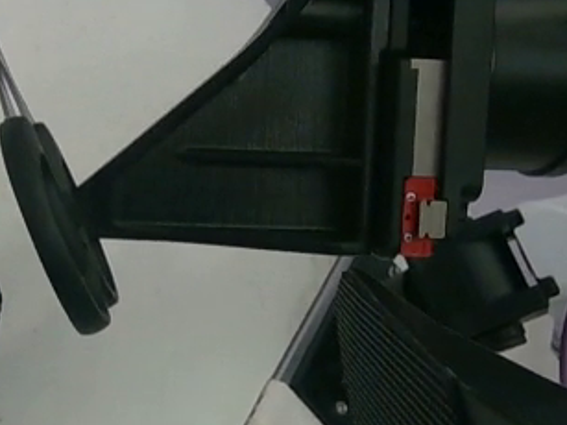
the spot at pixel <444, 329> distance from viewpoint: 12cm
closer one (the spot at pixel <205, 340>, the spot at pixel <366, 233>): the spot at pixel <366, 233>
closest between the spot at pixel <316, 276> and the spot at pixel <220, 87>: the spot at pixel <220, 87>
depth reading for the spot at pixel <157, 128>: 19cm
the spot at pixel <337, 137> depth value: 19cm
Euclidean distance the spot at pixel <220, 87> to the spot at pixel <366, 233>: 5cm
